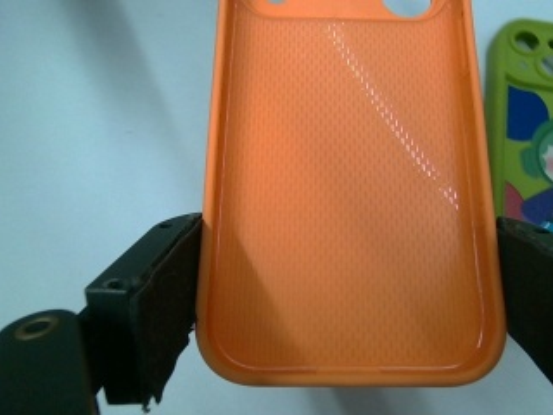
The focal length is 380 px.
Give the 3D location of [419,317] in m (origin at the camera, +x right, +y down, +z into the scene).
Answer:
(0.032, 0.025, 0.082)

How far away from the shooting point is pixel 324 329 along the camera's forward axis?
8.4cm

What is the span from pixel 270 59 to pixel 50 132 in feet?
0.463

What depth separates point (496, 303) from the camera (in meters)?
0.079

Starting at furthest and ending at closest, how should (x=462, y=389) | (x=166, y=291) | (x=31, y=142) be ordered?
(x=31, y=142) → (x=462, y=389) → (x=166, y=291)

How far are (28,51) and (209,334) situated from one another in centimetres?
20.3

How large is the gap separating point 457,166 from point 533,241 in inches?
0.99

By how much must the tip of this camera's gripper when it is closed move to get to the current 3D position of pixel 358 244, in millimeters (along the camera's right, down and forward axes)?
(1, 2, -24)

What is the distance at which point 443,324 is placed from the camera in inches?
3.21

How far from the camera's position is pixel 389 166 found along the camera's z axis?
91mm

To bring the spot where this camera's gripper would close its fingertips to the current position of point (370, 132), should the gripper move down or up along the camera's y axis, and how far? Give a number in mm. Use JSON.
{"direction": "up", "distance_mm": 26}

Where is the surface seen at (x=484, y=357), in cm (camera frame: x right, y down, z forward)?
(4.4, 3.2, 7.6)

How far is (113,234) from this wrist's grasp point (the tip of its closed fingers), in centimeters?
10.9

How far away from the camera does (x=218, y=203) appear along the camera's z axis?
0.299 ft

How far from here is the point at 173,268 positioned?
7.4 centimetres

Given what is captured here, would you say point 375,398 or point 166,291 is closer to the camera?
point 166,291

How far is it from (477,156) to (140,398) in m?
0.087

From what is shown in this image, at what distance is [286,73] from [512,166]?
11.7 cm

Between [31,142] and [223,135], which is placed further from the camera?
[31,142]

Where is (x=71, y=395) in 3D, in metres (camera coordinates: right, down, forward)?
(-0.025, 0.023, 0.048)

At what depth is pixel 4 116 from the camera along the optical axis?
19.7 centimetres

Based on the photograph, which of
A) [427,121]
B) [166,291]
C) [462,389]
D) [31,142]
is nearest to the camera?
[166,291]

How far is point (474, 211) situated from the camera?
0.086 m

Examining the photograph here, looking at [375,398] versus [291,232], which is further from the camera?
[375,398]

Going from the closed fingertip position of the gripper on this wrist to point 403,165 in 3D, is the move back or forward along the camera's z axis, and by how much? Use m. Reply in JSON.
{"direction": "back", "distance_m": 0.021}

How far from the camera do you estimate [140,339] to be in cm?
6.3

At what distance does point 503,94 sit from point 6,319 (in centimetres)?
23.9
